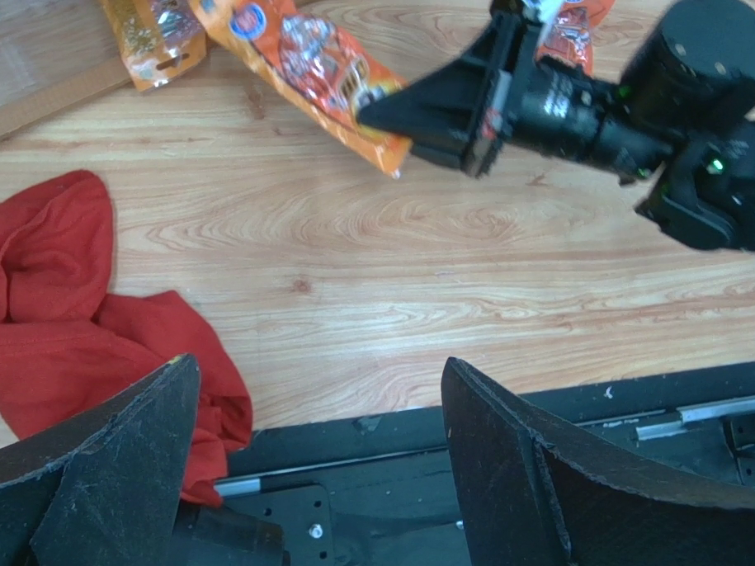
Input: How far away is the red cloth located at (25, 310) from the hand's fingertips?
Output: 30.4 centimetres
